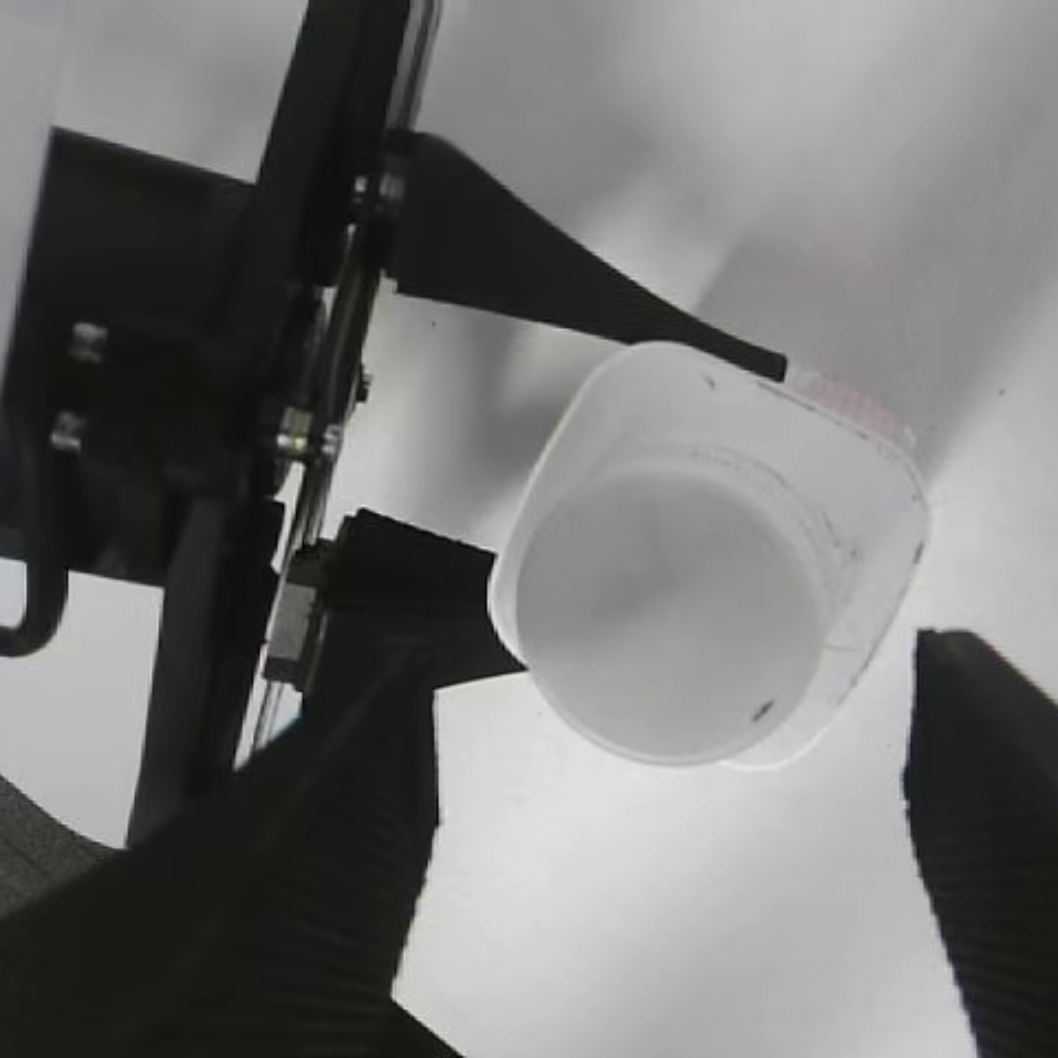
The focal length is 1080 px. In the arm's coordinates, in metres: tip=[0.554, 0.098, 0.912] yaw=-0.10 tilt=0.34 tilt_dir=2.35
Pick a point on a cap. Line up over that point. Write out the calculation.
Cap: pixel (660, 605)
Going straight down, the gripper lands at: (697, 677)
Offset right in the picture ≈ -0.005 m
Offset up in the picture ≈ 0.009 m
Picture right, in the arm's axes = (cos(yaw), sin(yaw)) = (cos(-0.10), sin(-0.10)) = (0.995, -0.100)
Picture up, in the arm's axes = (-sin(yaw), cos(yaw)) = (0.100, 0.995)
Move = offset right * picture right + offset up * picture up = -0.005 * (0.995, -0.100) + 0.009 * (0.100, 0.995) = (-0.004, 0.009) m
Target = tip + move = (0.554, 0.098) + (-0.004, 0.009) = (0.550, 0.107) m
Distance to move = sqrt((-0.004)^2 + 0.009^2) = 0.010 m
Lined up already (within 0.02 m)? 0.010 < 0.02, so yes
